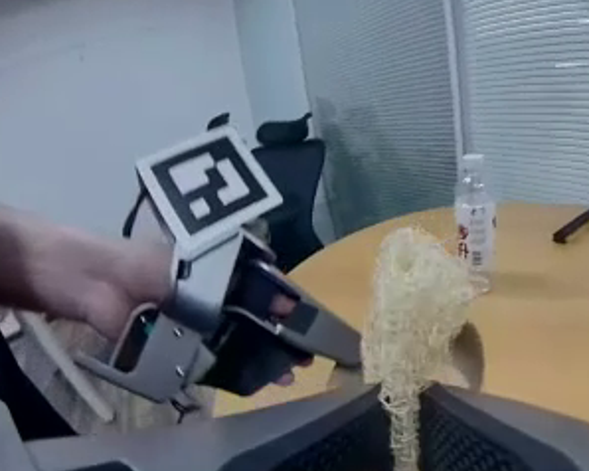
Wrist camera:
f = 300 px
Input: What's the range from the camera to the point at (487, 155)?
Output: 33.9 inches
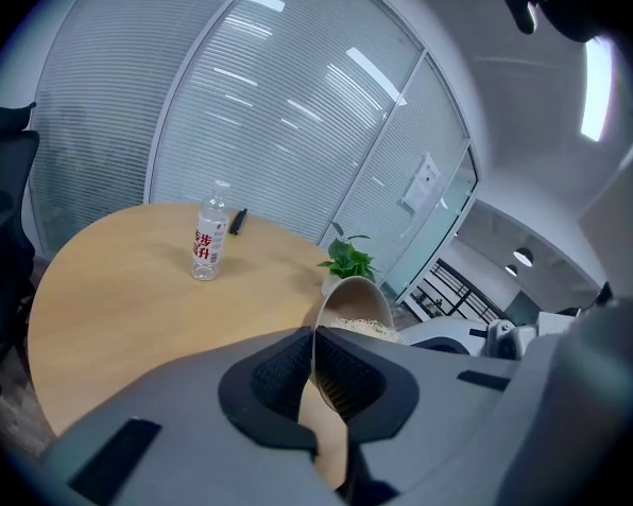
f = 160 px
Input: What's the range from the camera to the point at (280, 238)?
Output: 28.6 inches
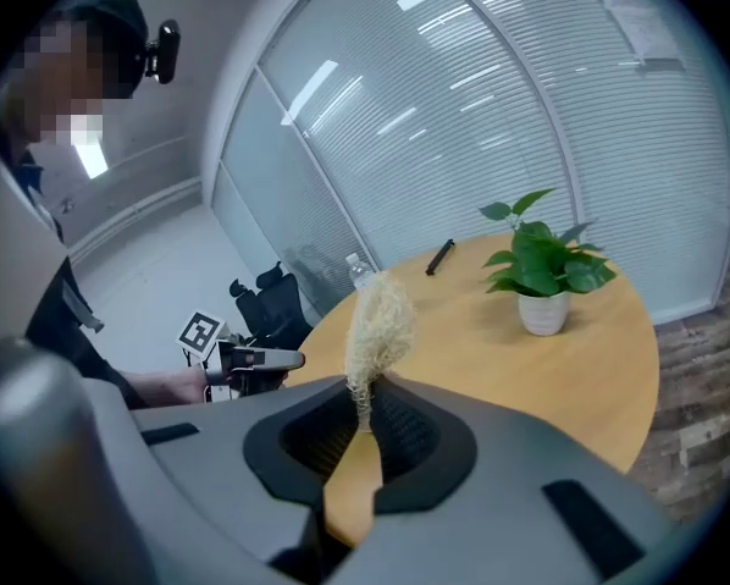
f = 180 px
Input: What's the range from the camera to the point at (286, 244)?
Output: 66.3 inches
